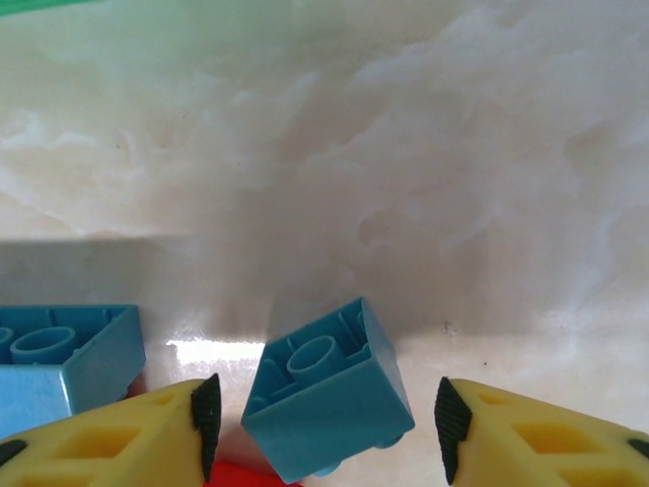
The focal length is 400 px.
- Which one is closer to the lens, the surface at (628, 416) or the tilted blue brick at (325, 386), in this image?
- the tilted blue brick at (325, 386)
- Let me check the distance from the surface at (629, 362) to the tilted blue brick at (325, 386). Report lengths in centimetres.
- 9.2 cm
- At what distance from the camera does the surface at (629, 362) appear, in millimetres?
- 112 mm
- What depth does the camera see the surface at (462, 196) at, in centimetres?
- 10.1 cm
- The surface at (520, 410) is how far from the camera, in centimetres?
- 7.2 cm
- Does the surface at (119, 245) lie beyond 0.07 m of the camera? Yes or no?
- yes
